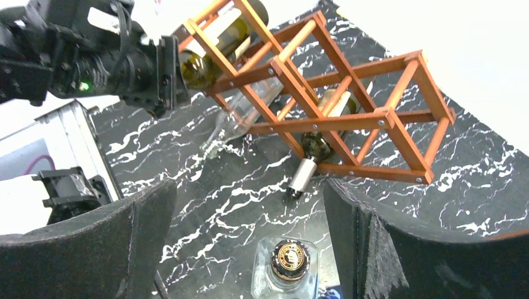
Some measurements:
Input: When painting this scene from back to front, would the gold-topped dark cap near column 291, row 258 be painted before the wine bottle near column 236, row 40?
Output: No.
Input: Would `dist(the wine bottle near column 236, row 40) < dist(the gold-topped dark cap near column 291, row 258)` evaluate to true, with dist measured from the camera?
Output: No.
Input: In a coordinate system for this image where y increases upward, would the wine bottle near column 236, row 40 get a higher y value than the gold-topped dark cap near column 291, row 258?
Output: Yes.
Input: After exchanging the two side halves of this picture, would the left half contain the part of the wine rack near column 380, row 118?
Output: Yes.
